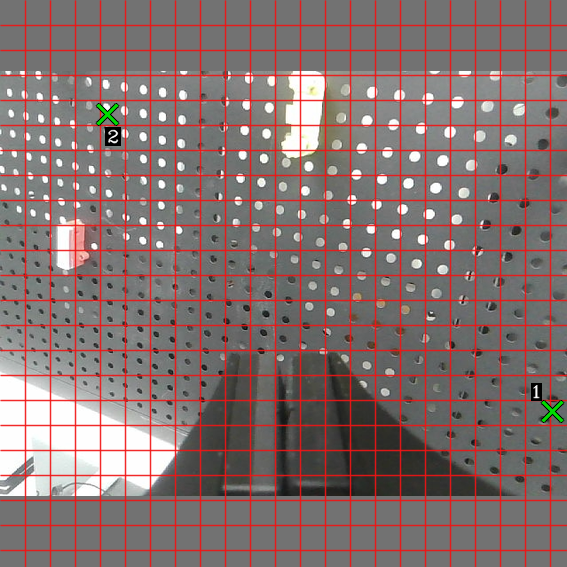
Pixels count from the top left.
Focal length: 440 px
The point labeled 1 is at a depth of 27.9 centimetres.
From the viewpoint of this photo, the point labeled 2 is 32.9 centimetres away.
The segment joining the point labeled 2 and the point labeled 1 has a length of 36.9 centimetres.
